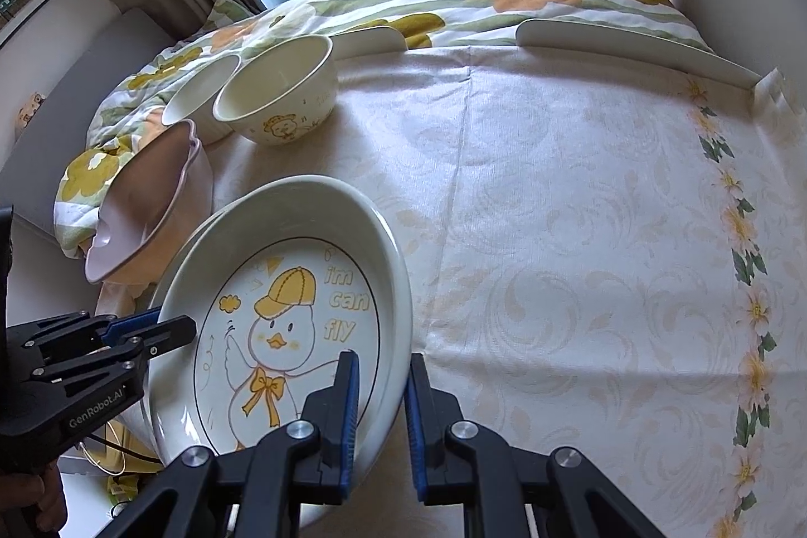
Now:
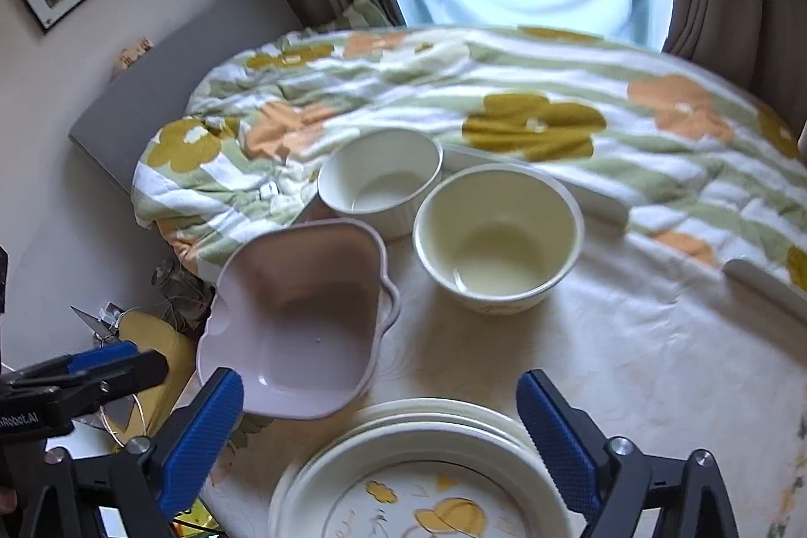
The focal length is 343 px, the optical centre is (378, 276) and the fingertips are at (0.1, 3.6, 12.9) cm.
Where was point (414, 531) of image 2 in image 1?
[256, 326]
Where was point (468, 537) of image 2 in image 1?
[302, 307]
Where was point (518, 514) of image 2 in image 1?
[345, 257]
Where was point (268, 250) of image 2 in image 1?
[133, 175]
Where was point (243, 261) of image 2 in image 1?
[116, 191]
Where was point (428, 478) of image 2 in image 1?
[261, 267]
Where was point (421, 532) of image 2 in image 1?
[261, 323]
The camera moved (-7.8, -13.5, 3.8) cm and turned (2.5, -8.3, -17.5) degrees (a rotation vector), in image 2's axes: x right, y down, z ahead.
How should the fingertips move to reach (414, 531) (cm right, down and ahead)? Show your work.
Match in image 1: (256, 326)
Lens distortion: too large to triangulate
Depth ≈ 16.0 cm
Right of the camera ≈ 2.1 cm
Down from the camera ≈ 15.0 cm
Offset = (right, down, depth) - fingertips = (2.1, 15.0, 16.0) - (0.1, 3.6, 12.9) = (2.0, 11.4, 3.1) cm
Between the fingers? no
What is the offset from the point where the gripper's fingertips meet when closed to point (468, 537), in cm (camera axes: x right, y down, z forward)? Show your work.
Match in image 1: (302, 307)
Lens distortion: too large to triangulate
Depth ≈ 14.9 cm
Right of the camera ≈ 5.2 cm
Down from the camera ≈ 15.0 cm
Offset = (right, down, depth) - fingertips = (5.2, 15.0, 14.9) - (0.1, 3.6, 12.9) = (5.1, 11.4, 2.0) cm
Between the fingers? no
